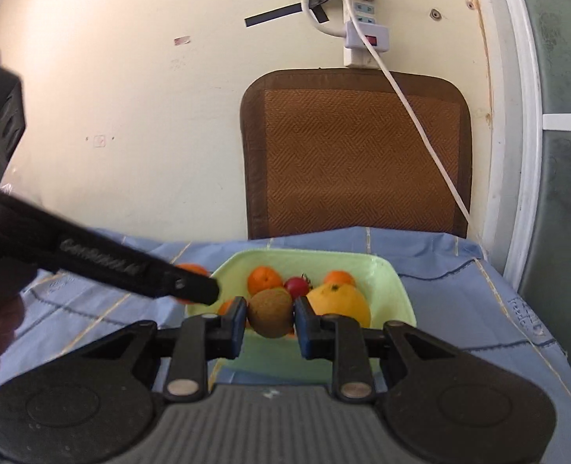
### please estimate depth for the point at [338, 92]
15.7 in

### Give me the direct distance from the point at [338, 92] to the point at [485, 273].
13.0 in

### What distance separates the point at [177, 254] from the camera?
18.4 in

### Given the point at [23, 230] and the point at [389, 152], return the one closer to the camera.
The point at [23, 230]

### Which one is closer to the lens, the point at [485, 273] or the point at [346, 121], in this image?
The point at [485, 273]

### If I'm looking through this camera, how far away is the point at [79, 370]?
2.0 in

